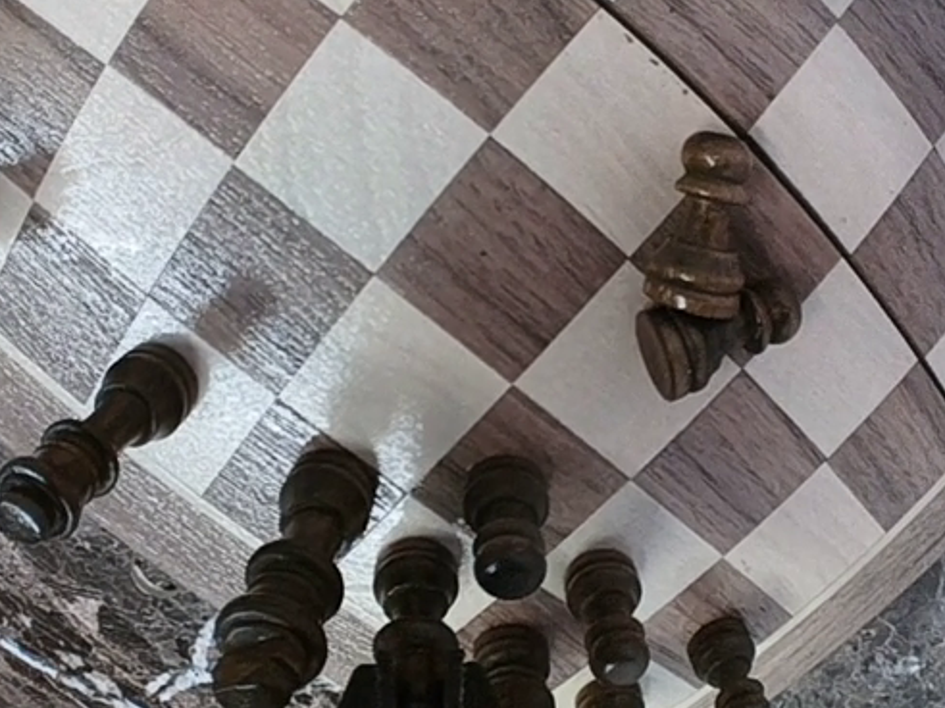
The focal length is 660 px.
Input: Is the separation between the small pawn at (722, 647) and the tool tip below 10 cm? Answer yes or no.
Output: yes
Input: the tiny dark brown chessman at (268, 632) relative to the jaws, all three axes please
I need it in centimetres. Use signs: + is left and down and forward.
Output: 2.0, -1.9, -0.5
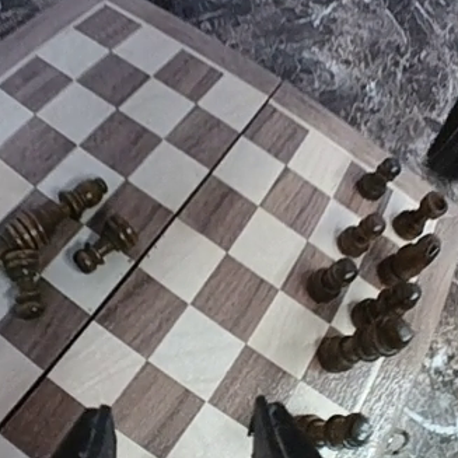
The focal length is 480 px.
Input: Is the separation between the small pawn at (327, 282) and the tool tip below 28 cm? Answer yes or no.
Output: yes
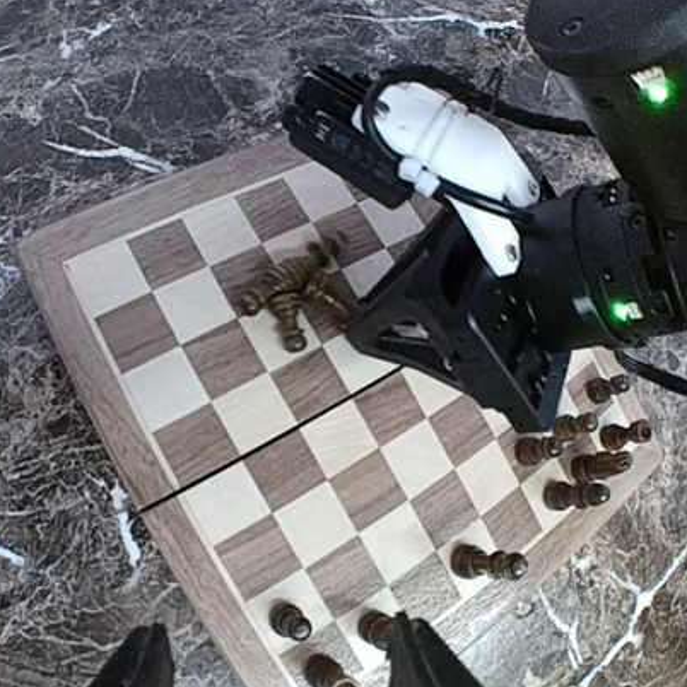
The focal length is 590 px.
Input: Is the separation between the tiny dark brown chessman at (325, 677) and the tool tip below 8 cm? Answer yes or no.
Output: no
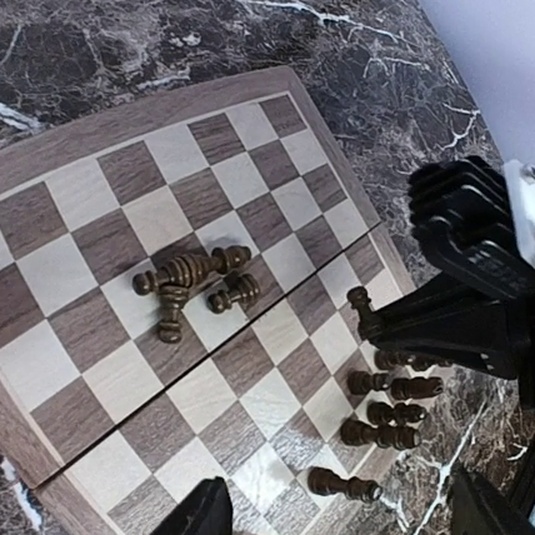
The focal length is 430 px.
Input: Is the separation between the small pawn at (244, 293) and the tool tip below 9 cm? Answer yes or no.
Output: no
